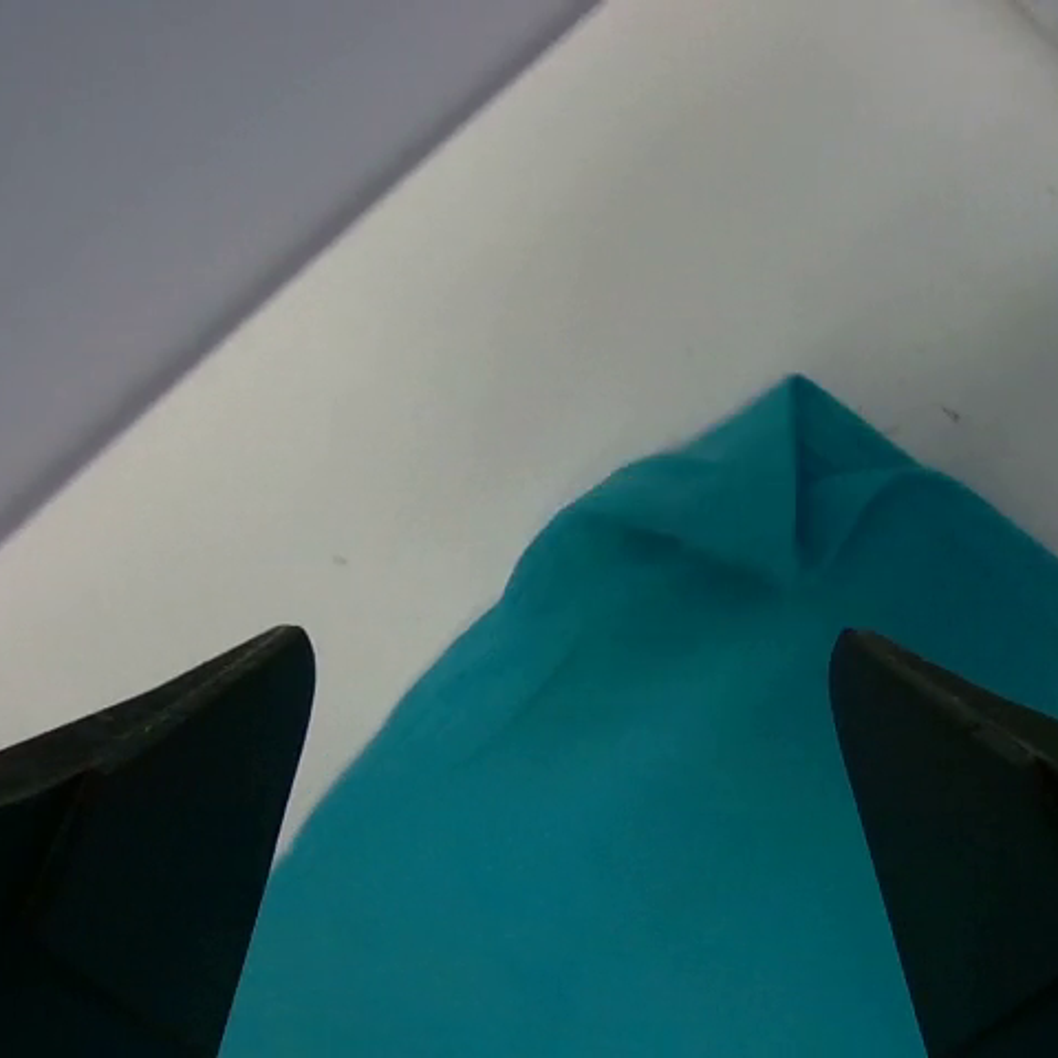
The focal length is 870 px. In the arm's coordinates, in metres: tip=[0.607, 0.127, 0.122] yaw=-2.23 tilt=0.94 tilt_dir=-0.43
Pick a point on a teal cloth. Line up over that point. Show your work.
Teal cloth: pixel (591, 847)
Where the gripper would land: (666, 605)
Error right in the picture ≈ -0.023 m
Error up in the picture ≈ -0.072 m
Picture right, in the arm's axes = (cos(yaw), sin(yaw)) = (cos(-2.23), sin(-2.23)) = (-0.612, -0.790)
Picture up, in the arm's axes = (-sin(yaw), cos(yaw)) = (0.790, -0.612)
Move = error right * picture right + error up * picture up = -0.023 * (-0.612, -0.790) + (-0.072) * (0.790, -0.612) = (-0.043, 0.062) m
New position = tip + move = (0.607, 0.127) + (-0.043, 0.062) = (0.564, 0.189) m
Length of the move = sqrt((-0.043)^2 + 0.062^2) = 0.075 m
Lined up before moving (within 0.02 m)? 0.075 >= 0.02, so no
